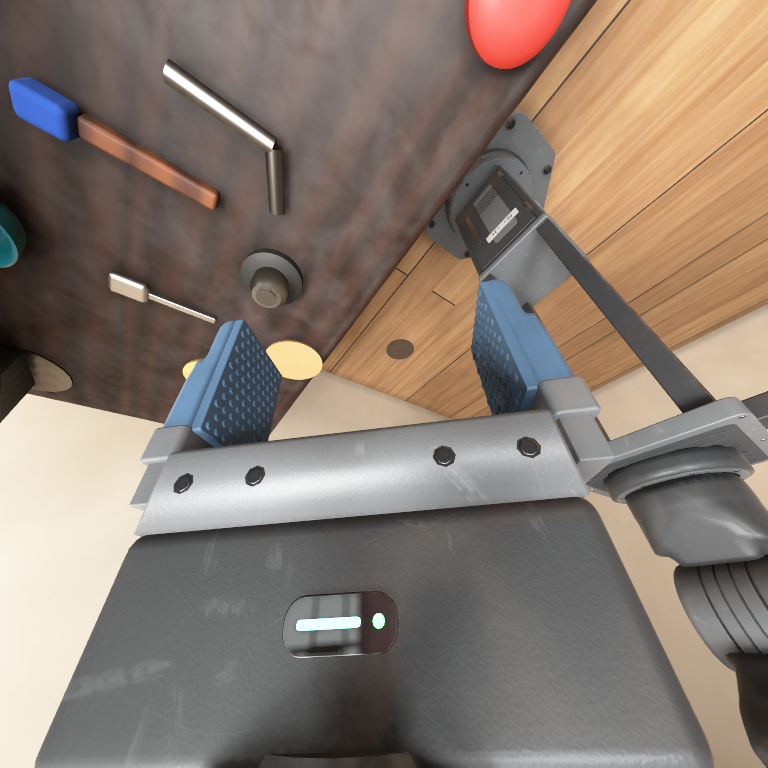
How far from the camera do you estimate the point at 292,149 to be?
264 mm

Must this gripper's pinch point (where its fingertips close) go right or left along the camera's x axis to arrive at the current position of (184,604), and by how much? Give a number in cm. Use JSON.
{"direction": "left", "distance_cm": 2.8}

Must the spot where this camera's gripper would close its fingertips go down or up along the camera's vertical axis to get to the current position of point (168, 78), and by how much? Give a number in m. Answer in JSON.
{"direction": "up", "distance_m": 0.207}

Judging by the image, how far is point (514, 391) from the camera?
3.47 inches

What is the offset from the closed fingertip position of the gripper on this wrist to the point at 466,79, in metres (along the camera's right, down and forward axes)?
(0.074, -0.224, 0.104)

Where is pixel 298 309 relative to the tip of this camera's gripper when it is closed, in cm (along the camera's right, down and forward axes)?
(-11.1, -8.2, 27.3)

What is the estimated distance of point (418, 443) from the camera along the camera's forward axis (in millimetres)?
65

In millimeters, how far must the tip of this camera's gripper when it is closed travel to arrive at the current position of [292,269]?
262

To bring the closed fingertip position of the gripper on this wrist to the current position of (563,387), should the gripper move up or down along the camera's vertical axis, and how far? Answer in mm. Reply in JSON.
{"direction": "down", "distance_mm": 23}

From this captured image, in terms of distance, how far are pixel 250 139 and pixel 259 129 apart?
0.011 m

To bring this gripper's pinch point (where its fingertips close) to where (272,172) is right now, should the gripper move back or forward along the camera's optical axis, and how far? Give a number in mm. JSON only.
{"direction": "forward", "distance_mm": 135}

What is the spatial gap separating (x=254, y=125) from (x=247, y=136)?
0.010 meters

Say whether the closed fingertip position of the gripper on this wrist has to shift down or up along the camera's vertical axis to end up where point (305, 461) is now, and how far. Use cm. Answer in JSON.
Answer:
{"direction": "down", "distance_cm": 4.0}

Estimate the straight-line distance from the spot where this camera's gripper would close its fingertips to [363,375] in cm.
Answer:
148.1

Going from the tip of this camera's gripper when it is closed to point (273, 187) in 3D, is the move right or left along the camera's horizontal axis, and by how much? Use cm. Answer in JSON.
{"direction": "left", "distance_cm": 9.7}

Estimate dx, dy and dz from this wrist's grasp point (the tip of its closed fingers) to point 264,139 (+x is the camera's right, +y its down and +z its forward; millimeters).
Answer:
(-94, -186, 116)

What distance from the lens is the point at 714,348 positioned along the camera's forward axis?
4.647ft

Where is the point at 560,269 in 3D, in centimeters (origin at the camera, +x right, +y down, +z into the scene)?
(38.8, -25.1, 63.4)

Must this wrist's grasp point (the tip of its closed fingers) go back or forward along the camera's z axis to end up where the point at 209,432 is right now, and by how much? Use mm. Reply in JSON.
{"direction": "back", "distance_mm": 39}

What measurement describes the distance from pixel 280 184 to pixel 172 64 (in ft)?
0.315
